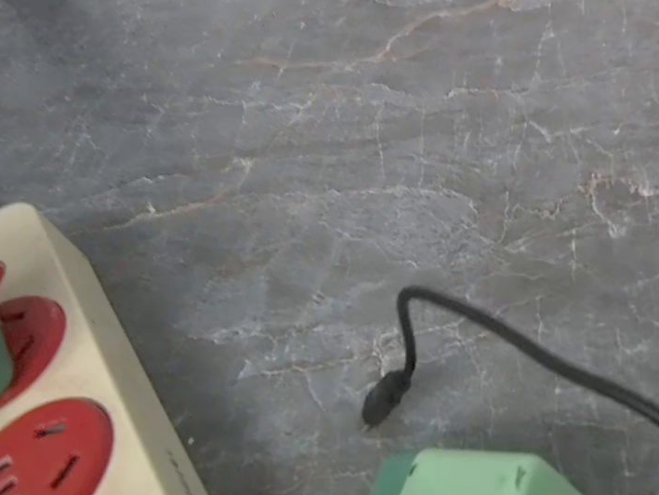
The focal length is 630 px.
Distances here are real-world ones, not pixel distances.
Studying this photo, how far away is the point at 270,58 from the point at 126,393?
0.186m

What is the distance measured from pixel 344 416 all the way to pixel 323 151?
0.376ft

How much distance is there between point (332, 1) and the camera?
1.129 ft

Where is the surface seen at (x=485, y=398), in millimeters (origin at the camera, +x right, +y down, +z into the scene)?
(44, 39, 170)

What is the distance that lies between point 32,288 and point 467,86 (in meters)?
0.167

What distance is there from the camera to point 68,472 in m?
0.169

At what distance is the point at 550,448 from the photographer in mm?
154

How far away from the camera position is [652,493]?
0.137 m

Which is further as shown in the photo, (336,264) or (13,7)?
(13,7)

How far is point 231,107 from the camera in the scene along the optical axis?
30.7cm

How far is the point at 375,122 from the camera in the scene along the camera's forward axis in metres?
0.265

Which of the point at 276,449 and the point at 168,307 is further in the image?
the point at 168,307

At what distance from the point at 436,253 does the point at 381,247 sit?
0.021 m

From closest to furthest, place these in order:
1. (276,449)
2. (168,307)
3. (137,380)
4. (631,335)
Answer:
(631,335) < (276,449) < (137,380) < (168,307)

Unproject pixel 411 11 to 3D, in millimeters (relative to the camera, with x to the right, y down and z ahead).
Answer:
(42, -110, 312)

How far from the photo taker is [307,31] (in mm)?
331

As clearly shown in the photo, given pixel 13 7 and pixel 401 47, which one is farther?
pixel 13 7

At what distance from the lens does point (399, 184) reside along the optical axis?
0.237 m

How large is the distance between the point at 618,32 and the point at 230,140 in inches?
6.85

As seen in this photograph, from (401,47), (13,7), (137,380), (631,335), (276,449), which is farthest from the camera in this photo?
(13,7)

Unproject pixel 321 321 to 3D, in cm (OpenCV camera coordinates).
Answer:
(-0.1, 2.2, 20.9)

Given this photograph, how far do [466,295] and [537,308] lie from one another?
24 millimetres

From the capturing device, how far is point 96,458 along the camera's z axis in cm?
16.8
